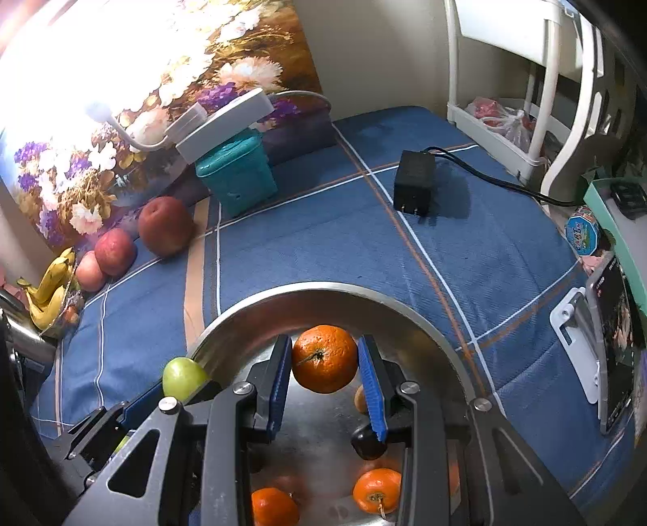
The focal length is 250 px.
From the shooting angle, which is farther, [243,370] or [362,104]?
[362,104]

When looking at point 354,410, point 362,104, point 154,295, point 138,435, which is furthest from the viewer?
point 362,104

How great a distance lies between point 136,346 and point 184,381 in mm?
161

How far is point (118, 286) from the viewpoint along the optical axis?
0.286m

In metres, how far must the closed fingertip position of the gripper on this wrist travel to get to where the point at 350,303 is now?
0.055

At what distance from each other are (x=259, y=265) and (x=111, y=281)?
29.0 centimetres

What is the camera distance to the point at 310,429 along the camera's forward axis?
163 mm

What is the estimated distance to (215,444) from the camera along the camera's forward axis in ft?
0.166

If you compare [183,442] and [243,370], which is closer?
[183,442]

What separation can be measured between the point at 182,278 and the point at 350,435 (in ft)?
0.778

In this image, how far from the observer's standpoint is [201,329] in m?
0.216

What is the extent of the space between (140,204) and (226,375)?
11.88 inches

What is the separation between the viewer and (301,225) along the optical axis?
0.838 ft

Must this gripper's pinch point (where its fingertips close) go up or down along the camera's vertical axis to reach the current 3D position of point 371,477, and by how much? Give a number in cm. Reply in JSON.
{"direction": "down", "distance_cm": 9.1}

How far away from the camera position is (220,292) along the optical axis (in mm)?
231

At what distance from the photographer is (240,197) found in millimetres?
268

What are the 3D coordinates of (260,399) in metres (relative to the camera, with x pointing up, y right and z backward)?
(-0.040, -0.020, -0.073)

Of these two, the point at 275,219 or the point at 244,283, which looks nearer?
the point at 244,283

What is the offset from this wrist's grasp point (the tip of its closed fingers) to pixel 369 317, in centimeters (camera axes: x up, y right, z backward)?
(0.8, 3.3, -4.7)

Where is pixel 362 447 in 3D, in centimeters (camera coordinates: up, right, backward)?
(-11.0, 2.6, -13.3)

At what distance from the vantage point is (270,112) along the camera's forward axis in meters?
0.214

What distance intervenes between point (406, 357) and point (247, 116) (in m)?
0.269

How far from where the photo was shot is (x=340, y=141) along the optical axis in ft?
1.068

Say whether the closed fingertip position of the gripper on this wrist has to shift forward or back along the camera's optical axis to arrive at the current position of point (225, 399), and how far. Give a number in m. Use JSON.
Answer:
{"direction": "back", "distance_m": 0.059}

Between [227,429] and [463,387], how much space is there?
0.137m

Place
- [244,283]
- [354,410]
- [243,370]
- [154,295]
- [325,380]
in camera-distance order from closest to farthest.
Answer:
[325,380] < [354,410] < [243,370] < [244,283] < [154,295]

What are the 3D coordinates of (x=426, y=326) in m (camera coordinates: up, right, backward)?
(-0.032, 0.069, -0.151)
